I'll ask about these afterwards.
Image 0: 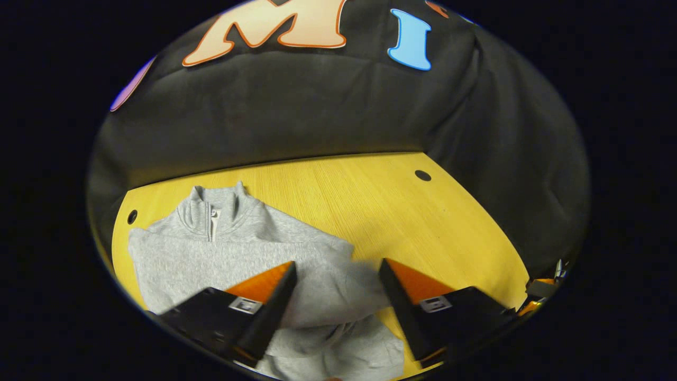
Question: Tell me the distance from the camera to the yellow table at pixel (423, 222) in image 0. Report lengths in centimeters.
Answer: 30.5

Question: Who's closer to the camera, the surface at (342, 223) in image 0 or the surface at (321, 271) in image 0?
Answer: surface at (321, 271) in image 0

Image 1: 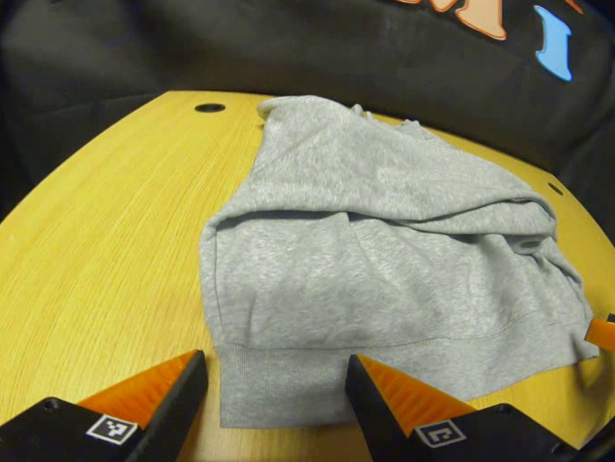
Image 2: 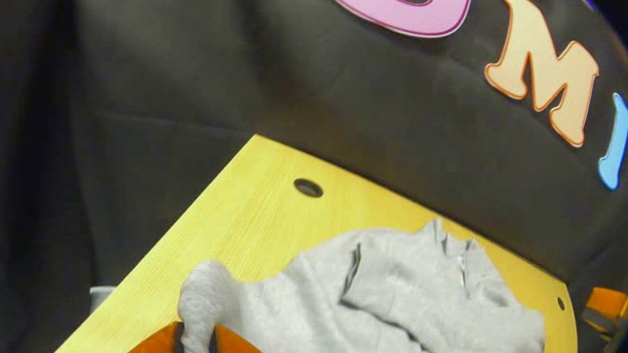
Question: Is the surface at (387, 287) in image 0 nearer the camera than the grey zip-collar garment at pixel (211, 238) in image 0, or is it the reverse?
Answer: surface at (387, 287) in image 0

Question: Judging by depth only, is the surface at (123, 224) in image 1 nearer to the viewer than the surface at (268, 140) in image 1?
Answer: Yes

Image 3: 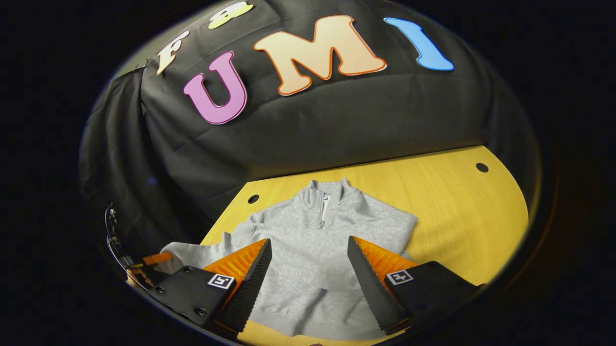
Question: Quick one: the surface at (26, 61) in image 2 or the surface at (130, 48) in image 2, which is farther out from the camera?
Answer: surface at (130, 48) in image 2

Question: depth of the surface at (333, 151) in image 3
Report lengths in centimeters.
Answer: 53.6

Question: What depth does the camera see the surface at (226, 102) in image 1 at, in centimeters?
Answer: 47.1

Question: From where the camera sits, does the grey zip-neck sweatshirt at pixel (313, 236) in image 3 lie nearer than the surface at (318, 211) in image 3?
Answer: Yes

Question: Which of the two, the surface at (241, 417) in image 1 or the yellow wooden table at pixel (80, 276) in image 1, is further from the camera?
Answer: yellow wooden table at pixel (80, 276) in image 1

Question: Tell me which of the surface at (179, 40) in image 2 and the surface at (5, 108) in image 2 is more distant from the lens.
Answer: surface at (179, 40) in image 2

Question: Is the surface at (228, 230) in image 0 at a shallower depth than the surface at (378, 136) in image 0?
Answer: Yes

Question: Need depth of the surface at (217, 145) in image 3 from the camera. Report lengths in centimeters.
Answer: 56.3

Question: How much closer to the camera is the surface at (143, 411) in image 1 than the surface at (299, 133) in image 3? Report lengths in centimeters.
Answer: 45.6

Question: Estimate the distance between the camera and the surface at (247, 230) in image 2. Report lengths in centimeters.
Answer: 37.0

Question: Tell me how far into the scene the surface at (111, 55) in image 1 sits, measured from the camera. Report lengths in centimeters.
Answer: 36.7

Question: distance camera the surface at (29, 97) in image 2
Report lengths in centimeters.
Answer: 33.4

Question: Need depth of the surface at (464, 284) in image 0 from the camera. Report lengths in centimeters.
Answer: 19.9

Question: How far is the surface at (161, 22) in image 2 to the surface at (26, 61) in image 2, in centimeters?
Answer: 24.8

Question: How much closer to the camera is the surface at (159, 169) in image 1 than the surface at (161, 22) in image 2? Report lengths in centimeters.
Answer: 16.2

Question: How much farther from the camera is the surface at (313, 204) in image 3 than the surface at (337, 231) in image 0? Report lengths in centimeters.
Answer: 17.2

